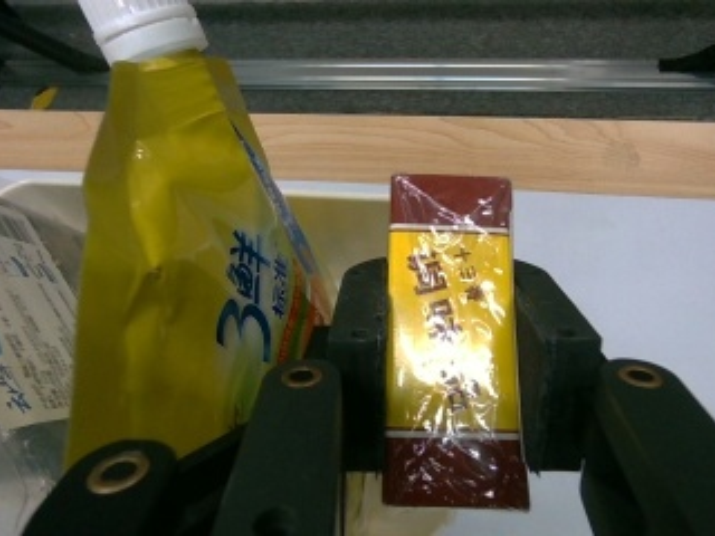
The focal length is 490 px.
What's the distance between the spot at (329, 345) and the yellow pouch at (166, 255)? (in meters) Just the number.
0.033
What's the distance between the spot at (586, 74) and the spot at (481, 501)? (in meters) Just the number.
1.176
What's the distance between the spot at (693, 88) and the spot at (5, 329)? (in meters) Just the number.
1.245
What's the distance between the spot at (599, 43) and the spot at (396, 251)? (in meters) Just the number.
1.238
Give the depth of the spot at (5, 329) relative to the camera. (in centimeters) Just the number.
15.2
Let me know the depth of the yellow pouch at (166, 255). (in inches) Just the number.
3.4
